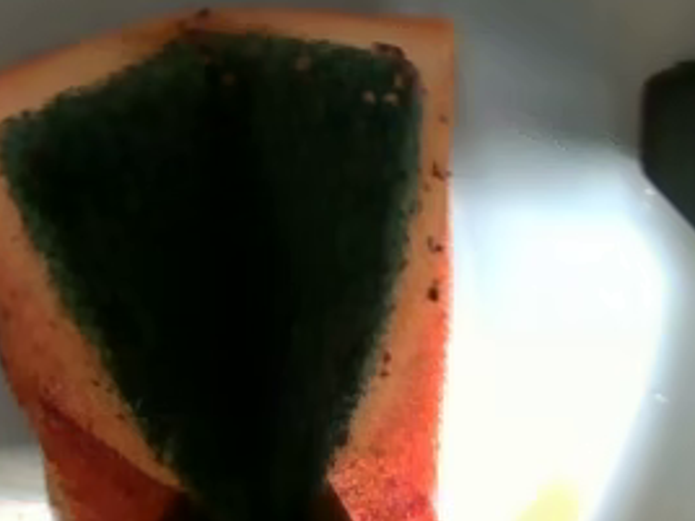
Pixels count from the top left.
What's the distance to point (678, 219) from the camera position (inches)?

Approximately 4.5 inches.

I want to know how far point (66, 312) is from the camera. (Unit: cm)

Depth: 8.0 centimeters.

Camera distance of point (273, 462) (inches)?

3.2 inches.

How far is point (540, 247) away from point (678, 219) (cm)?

Around 1.9 centimeters.

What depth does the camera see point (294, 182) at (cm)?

It's roughly 8.4 centimeters from the lens.

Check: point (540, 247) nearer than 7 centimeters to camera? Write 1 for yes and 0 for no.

0

